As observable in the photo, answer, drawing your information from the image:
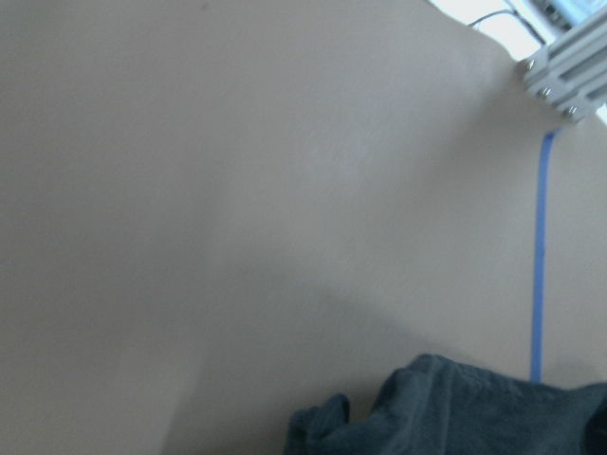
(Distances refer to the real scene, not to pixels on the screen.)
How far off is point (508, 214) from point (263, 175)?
191 mm

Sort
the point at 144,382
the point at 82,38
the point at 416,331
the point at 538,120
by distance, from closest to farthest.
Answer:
the point at 144,382, the point at 82,38, the point at 416,331, the point at 538,120

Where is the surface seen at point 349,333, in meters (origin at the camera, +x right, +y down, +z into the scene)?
(0.025, 0.058, 0.246)

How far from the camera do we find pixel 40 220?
0.199 metres

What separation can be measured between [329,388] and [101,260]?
131 mm

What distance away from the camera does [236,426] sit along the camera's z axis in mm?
211

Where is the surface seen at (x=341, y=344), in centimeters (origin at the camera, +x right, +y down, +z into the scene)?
(2.1, 6.3, 24.2)

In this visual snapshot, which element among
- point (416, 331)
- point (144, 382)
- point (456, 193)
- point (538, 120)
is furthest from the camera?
point (538, 120)

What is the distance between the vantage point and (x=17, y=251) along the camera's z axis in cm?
19.3

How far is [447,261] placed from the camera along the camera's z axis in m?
0.288

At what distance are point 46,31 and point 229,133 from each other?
0.335 ft

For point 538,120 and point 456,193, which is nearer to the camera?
point 456,193

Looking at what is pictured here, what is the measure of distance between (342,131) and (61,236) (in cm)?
16.9

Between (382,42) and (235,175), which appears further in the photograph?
(382,42)

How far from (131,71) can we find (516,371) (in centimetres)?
29.6

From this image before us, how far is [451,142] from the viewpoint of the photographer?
318 millimetres

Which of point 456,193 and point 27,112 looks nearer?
point 27,112

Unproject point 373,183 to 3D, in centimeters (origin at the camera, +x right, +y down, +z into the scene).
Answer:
(4.4, -2.9, 27.8)

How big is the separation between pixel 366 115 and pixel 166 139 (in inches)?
5.16

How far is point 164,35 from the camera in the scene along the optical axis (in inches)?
9.69

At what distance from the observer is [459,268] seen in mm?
291

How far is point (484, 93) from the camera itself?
34.8cm

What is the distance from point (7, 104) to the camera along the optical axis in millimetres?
205
